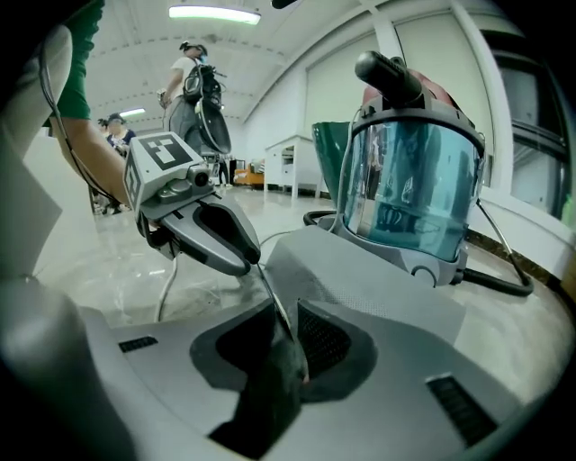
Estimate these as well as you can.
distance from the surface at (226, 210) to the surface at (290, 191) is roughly 8.1 feet
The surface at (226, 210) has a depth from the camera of 0.5 feet.
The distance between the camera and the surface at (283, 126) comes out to 7.6 feet.
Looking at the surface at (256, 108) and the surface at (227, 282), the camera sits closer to the surface at (227, 282).
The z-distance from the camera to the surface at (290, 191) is 8.2 feet.
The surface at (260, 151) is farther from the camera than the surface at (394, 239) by 10.4 feet.
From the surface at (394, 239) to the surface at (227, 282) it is 1.0 feet.
